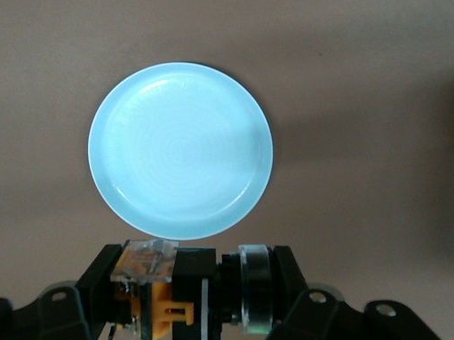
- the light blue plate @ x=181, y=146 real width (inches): 7.2
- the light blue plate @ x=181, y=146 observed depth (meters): 0.358
